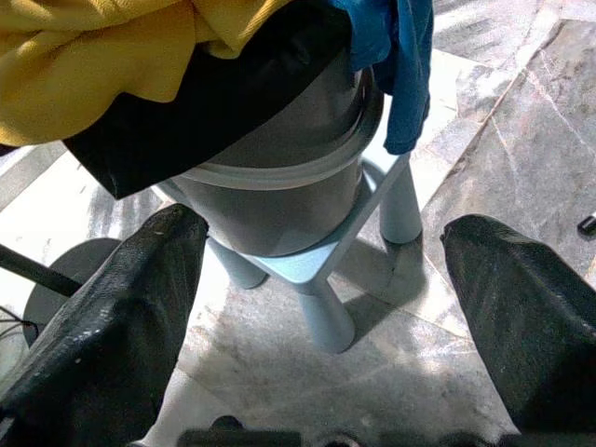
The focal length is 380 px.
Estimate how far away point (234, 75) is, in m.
0.22
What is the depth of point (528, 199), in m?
0.76
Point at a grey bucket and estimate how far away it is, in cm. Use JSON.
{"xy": [286, 174], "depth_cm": 29.3}
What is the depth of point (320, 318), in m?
0.59
